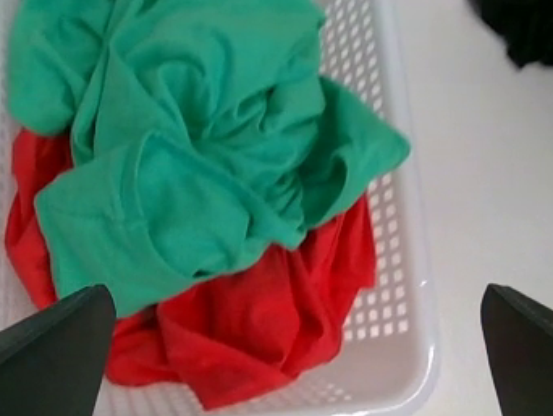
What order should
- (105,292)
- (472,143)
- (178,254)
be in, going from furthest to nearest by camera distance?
(472,143) → (178,254) → (105,292)

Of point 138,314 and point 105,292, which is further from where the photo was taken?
point 138,314

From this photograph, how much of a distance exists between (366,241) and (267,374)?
10.2 centimetres

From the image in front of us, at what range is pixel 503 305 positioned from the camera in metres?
0.133

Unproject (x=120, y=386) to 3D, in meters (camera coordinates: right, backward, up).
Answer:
(-0.092, -0.376, -0.105)

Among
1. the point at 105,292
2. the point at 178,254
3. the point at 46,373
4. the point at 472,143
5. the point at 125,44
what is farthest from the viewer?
the point at 472,143

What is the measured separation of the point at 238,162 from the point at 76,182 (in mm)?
86

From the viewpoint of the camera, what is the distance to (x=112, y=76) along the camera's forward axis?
35.6 cm

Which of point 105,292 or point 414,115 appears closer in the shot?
point 105,292

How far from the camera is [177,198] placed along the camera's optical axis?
0.335 meters

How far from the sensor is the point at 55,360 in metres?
0.116

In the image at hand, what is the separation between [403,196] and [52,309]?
11.45 inches

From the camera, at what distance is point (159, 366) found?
364 mm

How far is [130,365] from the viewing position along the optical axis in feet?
1.207

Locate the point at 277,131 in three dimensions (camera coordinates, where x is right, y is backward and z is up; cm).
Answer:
(0.1, -35.5, 4.2)

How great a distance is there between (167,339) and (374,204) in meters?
0.151

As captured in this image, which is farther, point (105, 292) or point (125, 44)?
point (125, 44)

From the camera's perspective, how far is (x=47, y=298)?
361mm

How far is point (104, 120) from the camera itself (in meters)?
0.356

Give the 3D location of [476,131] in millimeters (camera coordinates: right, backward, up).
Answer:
(173, -544, 66)

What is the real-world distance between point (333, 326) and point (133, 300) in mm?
120

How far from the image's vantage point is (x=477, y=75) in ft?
1.843

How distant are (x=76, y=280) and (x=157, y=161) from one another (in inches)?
3.16
